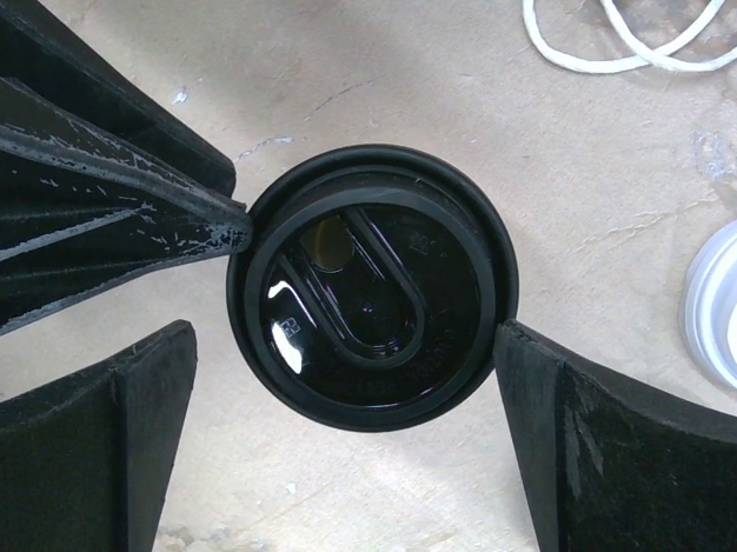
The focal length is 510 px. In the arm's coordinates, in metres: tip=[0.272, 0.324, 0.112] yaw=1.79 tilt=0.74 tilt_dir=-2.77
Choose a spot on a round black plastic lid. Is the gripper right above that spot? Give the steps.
Round black plastic lid: at (372, 280)
Where the gripper would land: (344, 330)
Error right in the image: about 0.008 m
Error up in the image: about 0.015 m
Image right, in the arm's axes = (cos(yaw), sin(yaw)) = (cos(1.79), sin(1.79)) = (-0.217, 0.976)
Image up, in the arm's axes = (-sin(yaw), cos(yaw)) = (-0.976, -0.217)
Move = error right * image right + error up * image up = 0.008 * (-0.217, 0.976) + 0.015 * (-0.976, -0.217) = (-0.016, 0.005) m
Goal = tip + move = (0.272, 0.324) + (-0.016, 0.005) = (0.256, 0.329) m
Length of the move = sqrt((-0.016)^2 + 0.005^2) = 0.017 m
Lined up (within 0.02 m)? 0.017 < 0.02, so yes
